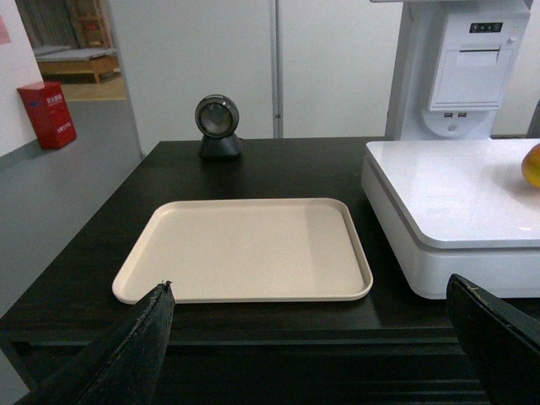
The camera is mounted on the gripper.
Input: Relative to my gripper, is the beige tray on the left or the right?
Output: left
